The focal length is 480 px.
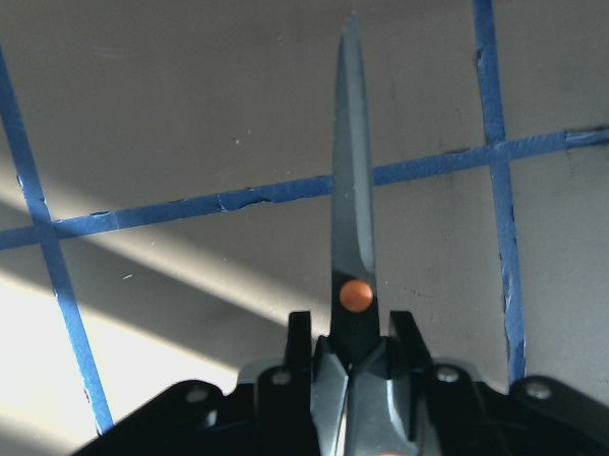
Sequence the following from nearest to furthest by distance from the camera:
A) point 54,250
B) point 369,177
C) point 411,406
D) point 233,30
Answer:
point 411,406 → point 369,177 → point 233,30 → point 54,250

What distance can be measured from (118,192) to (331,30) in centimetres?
13.4

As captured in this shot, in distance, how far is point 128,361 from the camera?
26.6 centimetres

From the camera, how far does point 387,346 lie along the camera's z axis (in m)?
0.146

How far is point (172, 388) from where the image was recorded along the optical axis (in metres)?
0.108

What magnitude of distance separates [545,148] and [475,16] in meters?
0.076

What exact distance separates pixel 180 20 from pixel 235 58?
0.031 metres

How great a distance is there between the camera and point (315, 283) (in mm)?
258

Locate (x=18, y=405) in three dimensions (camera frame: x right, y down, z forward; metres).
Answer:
(-0.161, 0.100, 0.272)

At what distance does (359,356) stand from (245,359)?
0.135 m

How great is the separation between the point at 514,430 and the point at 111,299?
0.717ft

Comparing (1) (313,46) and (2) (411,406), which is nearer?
(2) (411,406)

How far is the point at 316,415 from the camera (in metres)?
0.142

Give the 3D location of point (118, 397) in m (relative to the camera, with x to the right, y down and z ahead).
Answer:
(-0.105, 0.096, 0.271)

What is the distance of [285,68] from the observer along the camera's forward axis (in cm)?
23.3

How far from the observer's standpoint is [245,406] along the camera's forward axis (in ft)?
0.335

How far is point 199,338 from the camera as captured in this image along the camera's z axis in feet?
0.866

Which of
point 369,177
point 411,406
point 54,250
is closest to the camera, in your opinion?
point 411,406

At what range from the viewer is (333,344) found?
0.147 metres

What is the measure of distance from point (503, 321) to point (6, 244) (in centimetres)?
27.0

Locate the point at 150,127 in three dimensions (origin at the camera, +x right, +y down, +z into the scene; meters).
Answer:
(-0.076, -0.050, 0.238)

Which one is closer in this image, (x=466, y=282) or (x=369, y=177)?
(x=369, y=177)

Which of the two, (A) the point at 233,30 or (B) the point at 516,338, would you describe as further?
(B) the point at 516,338
